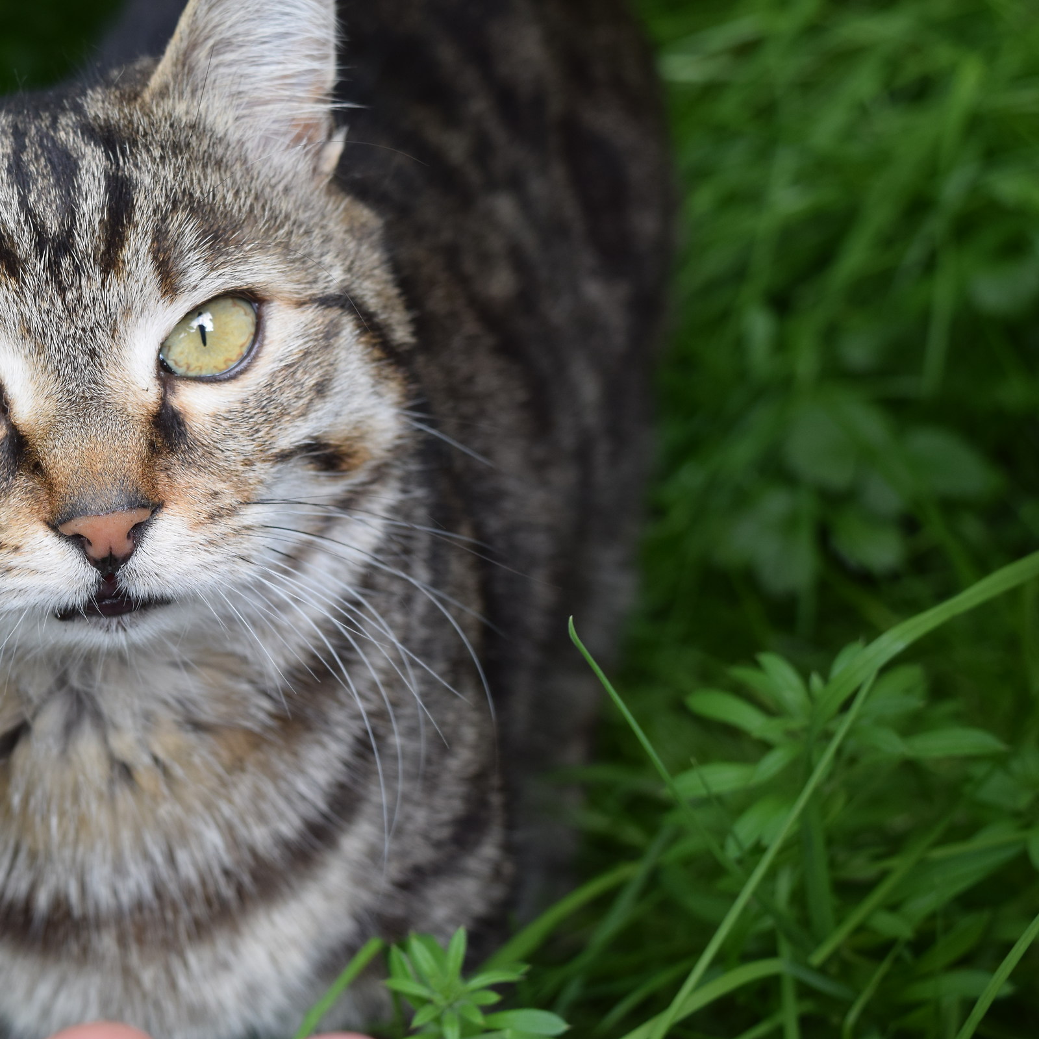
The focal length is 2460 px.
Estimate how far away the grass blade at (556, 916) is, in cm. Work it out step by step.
Edge pixels: (488, 969), (631, 861)
True span ≈ 3.7 cm
Apparent span = √((631 − 488)² + (969 − 861)²) = 179 px
Distance = focal length × true span ÷ apparent span = 2460 × 3.7 ÷ 179 = 50.8 cm
